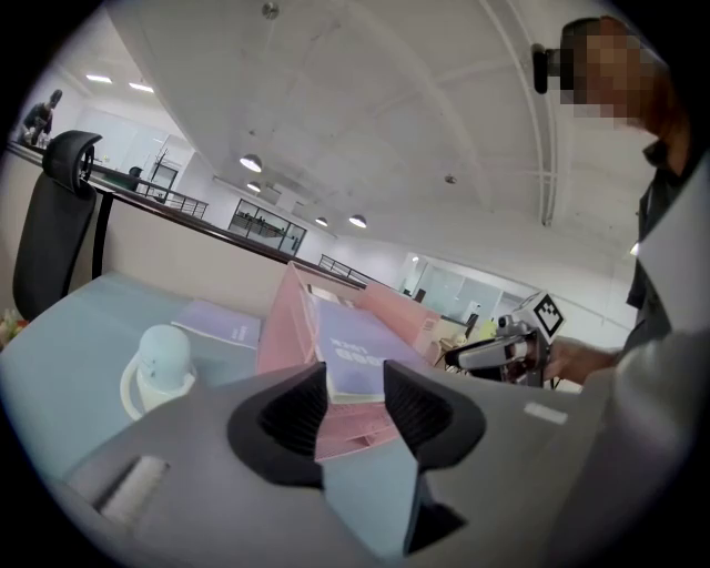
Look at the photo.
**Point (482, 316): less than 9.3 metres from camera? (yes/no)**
Yes.

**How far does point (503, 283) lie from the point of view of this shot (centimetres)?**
Around 389.4 centimetres.

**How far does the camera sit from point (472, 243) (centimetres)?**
Point (472, 243) sits about 336.0 centimetres away.

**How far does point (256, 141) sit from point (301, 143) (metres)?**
I get 1.461 metres.

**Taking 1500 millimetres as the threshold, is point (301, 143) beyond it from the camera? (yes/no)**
Yes.

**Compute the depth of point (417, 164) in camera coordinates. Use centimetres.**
That's 296.2 centimetres.

